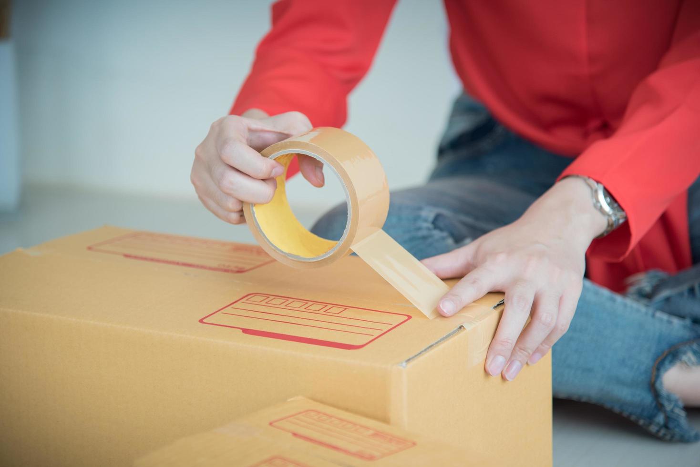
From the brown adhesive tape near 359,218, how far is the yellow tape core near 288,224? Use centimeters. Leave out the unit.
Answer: 8.6
